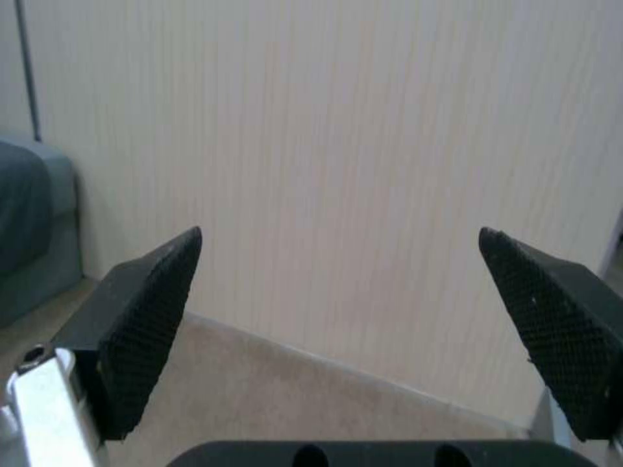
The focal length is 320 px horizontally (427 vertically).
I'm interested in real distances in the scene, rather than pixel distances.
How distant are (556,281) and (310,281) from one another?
0.687 meters

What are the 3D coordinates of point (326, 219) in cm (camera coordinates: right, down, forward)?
(3.1, -2.3, 70.9)

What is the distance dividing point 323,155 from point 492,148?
318mm

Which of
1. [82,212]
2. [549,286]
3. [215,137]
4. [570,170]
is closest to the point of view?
[549,286]

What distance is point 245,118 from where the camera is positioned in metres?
0.688

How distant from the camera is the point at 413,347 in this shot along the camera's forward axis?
2.451ft

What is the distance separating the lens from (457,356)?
725 mm

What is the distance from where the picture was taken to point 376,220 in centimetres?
68.1

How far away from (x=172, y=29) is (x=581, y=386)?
77.7 centimetres

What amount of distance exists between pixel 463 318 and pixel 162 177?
74.0 centimetres

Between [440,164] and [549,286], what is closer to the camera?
[549,286]

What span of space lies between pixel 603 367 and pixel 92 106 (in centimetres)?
95.9

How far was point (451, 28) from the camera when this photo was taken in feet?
1.796

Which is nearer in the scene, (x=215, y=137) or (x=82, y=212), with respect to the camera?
(x=215, y=137)

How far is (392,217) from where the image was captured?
671 millimetres

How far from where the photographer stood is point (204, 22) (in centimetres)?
65.1

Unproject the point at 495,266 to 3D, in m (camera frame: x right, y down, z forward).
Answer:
(0.065, 0.009, 0.113)

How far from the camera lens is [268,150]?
27.41 inches

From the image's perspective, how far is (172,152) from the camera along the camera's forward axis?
29.86 inches

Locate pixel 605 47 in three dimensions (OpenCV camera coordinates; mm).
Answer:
(460, -220, 504)

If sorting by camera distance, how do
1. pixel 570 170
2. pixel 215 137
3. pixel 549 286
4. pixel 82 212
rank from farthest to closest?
1. pixel 82 212
2. pixel 215 137
3. pixel 570 170
4. pixel 549 286

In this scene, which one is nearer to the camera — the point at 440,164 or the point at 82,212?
the point at 440,164

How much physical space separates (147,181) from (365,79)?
56.1cm
